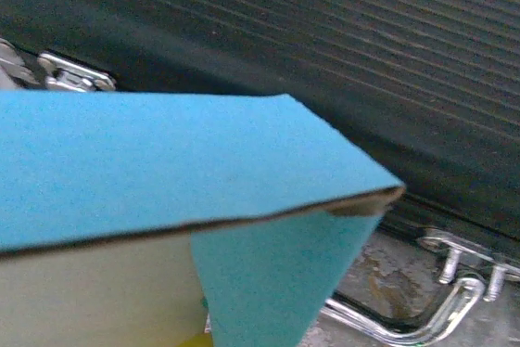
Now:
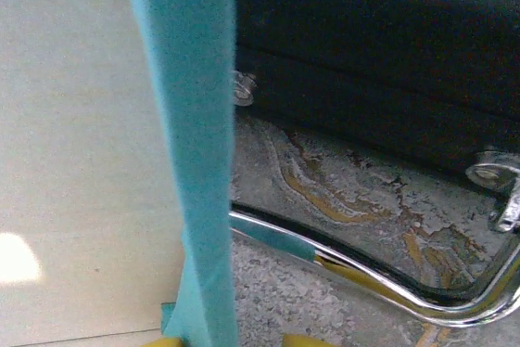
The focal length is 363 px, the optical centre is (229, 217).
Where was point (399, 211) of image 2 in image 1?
[363, 258]
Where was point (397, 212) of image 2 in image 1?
[361, 259]
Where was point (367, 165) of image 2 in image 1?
hidden
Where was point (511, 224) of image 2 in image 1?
[448, 279]
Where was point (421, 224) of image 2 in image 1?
[378, 269]
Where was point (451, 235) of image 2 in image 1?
[399, 276]
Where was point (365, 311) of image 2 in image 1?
[343, 338]
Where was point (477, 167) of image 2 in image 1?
[426, 238]
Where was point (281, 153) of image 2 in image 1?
hidden
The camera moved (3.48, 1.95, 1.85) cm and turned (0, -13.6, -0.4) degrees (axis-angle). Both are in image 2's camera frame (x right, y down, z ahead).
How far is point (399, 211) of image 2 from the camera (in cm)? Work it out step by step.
In image 1: (363, 258)
Lens distortion: small
Corrected for the turn = (363, 258) rotated by (0, 13.6, 0.4) degrees = (472, 265)
Parallax in x = 472 - 399 = 73 px
Pixels from centre = 472 - 229 = 243 px
Depth = (focal length · move right - pixels from centre · move ahead) / parallax = (363 · 3.48 - 243 · 1.85) / 73 = (1263.24 - 449.55) / 73 = 813.69 / 73 = 11.1 cm
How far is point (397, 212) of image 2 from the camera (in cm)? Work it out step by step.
In image 1: (361, 259)
Lens distortion: small
Corrected for the turn = (361, 259) rotated by (0, 13.6, 0.4) degrees = (470, 266)
Parallax in x = 470 - 397 = 73 px
Pixels from centre = 470 - 229 = 241 px
Depth = (focal length · move right - pixels from centre · move ahead) / parallax = (363 · 3.48 - 241 · 1.85) / 73 = (1263.24 - 445.85) / 73 = 817.39 / 73 = 11.2 cm
